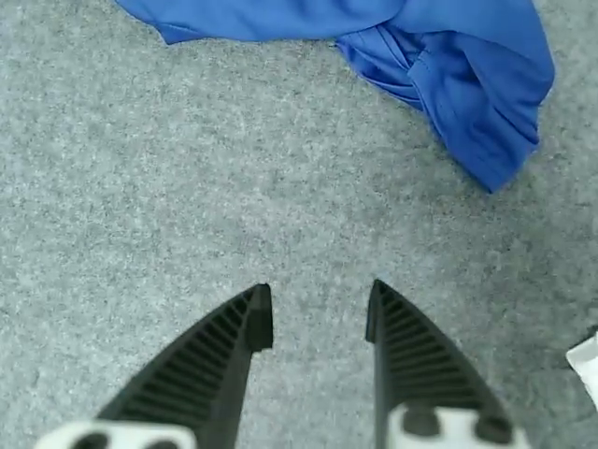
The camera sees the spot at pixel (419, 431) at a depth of 2.9 inches.
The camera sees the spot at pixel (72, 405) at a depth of 11.4 inches.
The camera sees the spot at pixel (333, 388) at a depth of 11.0 inches.
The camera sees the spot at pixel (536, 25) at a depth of 9.1 inches.
